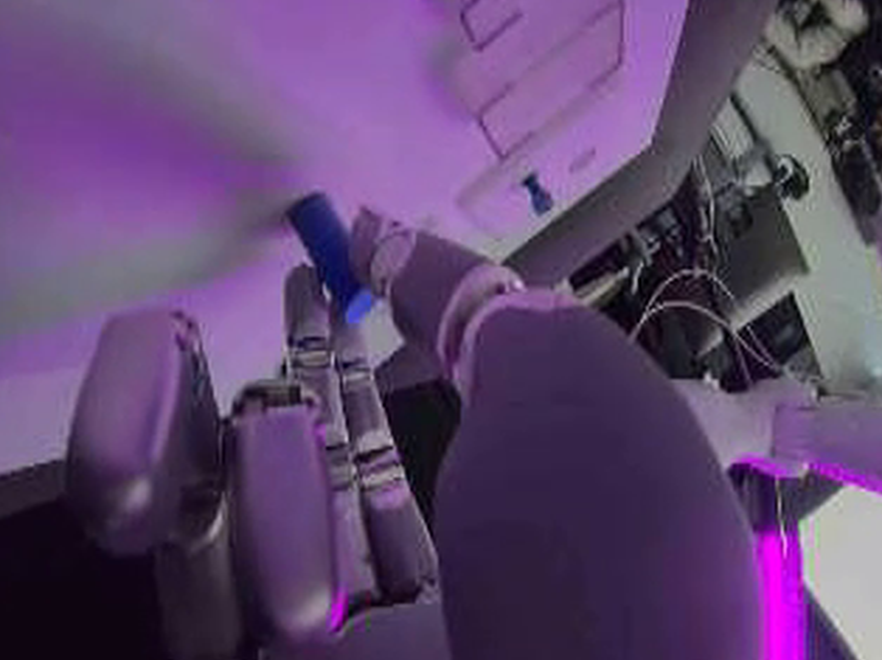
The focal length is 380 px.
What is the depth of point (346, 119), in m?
0.116
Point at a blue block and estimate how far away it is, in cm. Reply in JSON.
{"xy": [313, 217], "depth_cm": 12.1}
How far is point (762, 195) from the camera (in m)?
1.195
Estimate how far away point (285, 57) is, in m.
0.084
